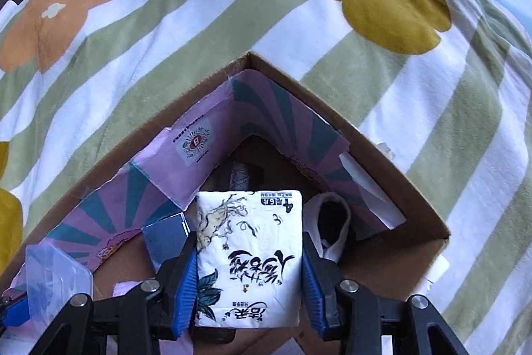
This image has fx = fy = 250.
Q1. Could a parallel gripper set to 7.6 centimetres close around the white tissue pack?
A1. yes

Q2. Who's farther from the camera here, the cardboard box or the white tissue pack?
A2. My answer is the cardboard box.

